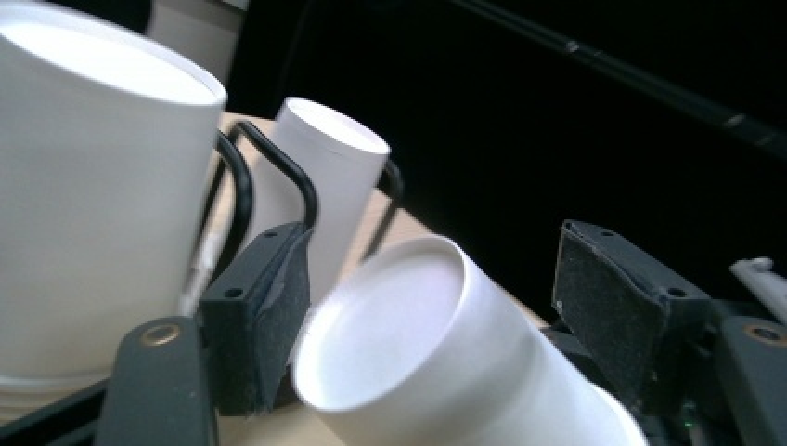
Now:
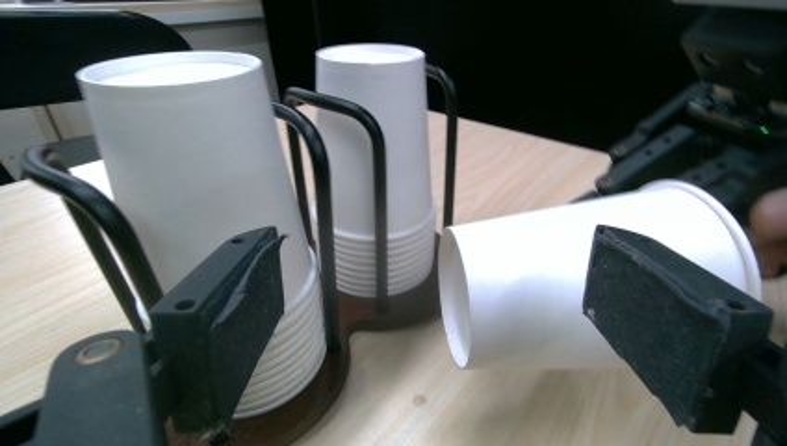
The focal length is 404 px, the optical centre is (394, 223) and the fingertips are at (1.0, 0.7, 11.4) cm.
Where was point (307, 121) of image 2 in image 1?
[245, 169]
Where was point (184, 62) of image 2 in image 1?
[138, 47]
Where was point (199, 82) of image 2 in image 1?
[151, 97]
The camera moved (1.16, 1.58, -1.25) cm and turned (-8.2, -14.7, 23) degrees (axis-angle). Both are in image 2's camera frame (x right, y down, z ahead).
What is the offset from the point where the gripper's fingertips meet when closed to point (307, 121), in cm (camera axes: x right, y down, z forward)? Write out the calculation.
Same point in image 1: (245, 169)
Lens distortion: small
Without the rotation = (245, 169) rotated by (8.2, 14.7, -23) degrees = (331, 156)
Parallax in y = 156 - 121 = 35 px
Pixels from centre = 156 - 223 = -67 px
Depth = (focal length * move down - pixels from centre * move ahead) / parallax = (404 * 1.58 - (-67) * (-1.25)) / 35 = (638.32 - 83.75) / 35 = 554.57 / 35 = 15.8 cm
Right of the camera = (x - centre x) * depth / focal length = (307 - 394) * 15.8 / 404 = -3.4 cm
Down from the camera = (y - centre y) * depth / focal length = (121 - 223) * 15.8 / 404 = -4.0 cm
From the fingertips = (right, down, depth) - fingertips = (-3.4, -4.0, 15.8) - (1.0, 0.7, 11.4) = (-4.4, -4.7, 4.4) cm
Between the fingers? no
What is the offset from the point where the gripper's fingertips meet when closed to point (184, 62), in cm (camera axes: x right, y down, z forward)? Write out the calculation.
Same point in image 1: (138, 47)
Lens distortion: small
Without the rotation = (138, 47) rotated by (8.2, 14.7, -23) degrees = (202, 93)
Parallax in y = 93 - 62 = 31 px
Pixels from centre = 93 - 223 = -130 px
Depth = (focal length * move down - pixels from centre * move ahead) / parallax = (404 * 1.58 - (-130) * (-1.25)) / 31 = (638.32 - 162.5) / 31 = 475.82 / 31 = 15.3 cm
Right of the camera = (x - centre x) * depth / focal length = (184 - 394) * 15.3 / 404 = -8.0 cm
Down from the camera = (y - centre y) * depth / focal length = (62 - 223) * 15.3 / 404 = -6.1 cm
From the fingertips = (right, down, depth) - fingertips = (-8.0, -6.1, 15.3) - (1.0, 0.7, 11.4) = (-9.0, -6.8, 3.9) cm
Between the fingers? no
